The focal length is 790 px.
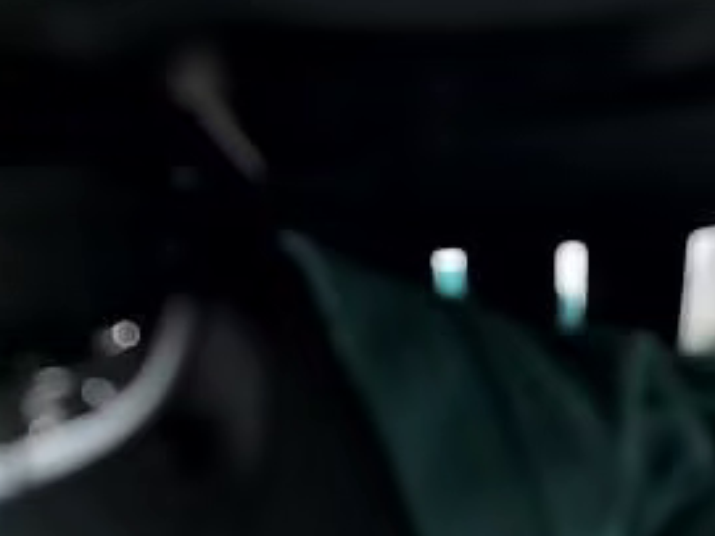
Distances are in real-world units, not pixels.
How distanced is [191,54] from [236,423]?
2.5 centimetres

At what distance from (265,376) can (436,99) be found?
0.024 meters

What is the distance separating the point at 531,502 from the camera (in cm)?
8.0

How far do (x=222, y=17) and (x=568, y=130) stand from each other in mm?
26

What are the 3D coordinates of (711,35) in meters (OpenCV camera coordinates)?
(0.024, -0.016, 0.054)

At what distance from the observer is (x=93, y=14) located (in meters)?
0.055

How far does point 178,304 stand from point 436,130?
23mm

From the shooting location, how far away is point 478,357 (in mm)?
82

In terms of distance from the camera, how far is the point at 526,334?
87 mm

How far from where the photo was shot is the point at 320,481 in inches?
2.41

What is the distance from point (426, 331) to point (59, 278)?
0.035m

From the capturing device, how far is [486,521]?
0.078 meters

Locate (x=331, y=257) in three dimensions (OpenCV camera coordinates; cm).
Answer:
(-0.2, -0.1, 8.1)

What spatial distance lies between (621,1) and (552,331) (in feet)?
0.151

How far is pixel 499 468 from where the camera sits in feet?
0.262

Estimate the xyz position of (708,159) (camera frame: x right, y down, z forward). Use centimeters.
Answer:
(3.0, -0.9, 6.6)

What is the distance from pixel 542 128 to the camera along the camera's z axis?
63 millimetres

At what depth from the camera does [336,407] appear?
64mm
